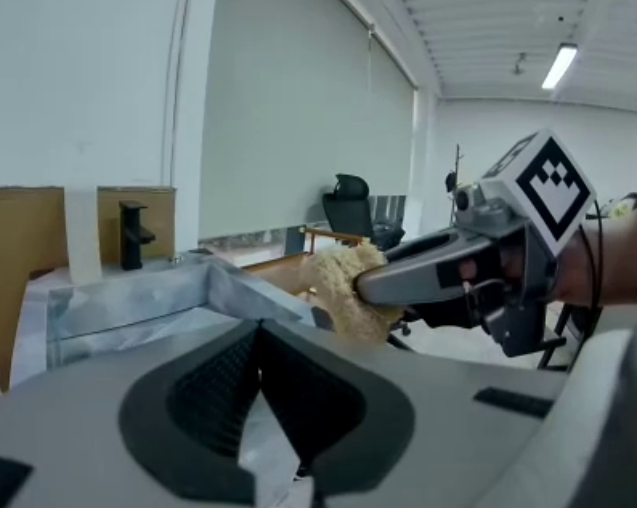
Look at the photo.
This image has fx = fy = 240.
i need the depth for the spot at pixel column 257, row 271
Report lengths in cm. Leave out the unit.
100.8
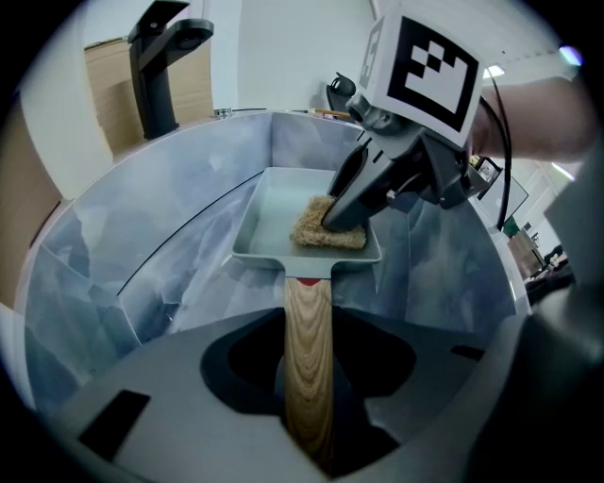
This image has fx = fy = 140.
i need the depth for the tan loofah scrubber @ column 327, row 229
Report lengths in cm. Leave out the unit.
16.1
